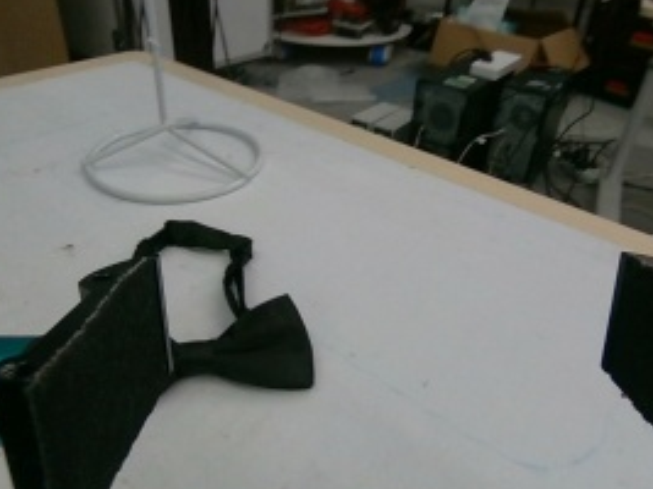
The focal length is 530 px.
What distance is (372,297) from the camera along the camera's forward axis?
30.2 cm

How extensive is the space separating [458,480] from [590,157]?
2070 mm

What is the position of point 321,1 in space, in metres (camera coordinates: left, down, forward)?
(0.029, -1.423, 3.146)

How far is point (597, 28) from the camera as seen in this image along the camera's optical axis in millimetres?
2511

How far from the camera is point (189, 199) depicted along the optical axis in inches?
14.80

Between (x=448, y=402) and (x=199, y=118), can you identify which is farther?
(x=199, y=118)

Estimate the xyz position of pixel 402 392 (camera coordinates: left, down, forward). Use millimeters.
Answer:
(-35, 69, 246)

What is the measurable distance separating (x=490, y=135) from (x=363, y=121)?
45.1 cm

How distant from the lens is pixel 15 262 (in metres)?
0.311

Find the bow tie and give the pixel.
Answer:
(228,336)

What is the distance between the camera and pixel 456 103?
1574 millimetres

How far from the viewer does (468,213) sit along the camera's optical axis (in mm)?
383

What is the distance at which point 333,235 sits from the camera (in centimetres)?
35.2

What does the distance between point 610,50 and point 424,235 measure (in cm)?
266.2

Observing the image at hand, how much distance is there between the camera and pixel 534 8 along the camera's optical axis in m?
2.875

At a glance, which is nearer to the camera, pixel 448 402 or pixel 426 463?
pixel 426 463

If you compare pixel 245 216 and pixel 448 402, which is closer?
pixel 448 402

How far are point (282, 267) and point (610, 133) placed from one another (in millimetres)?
2397
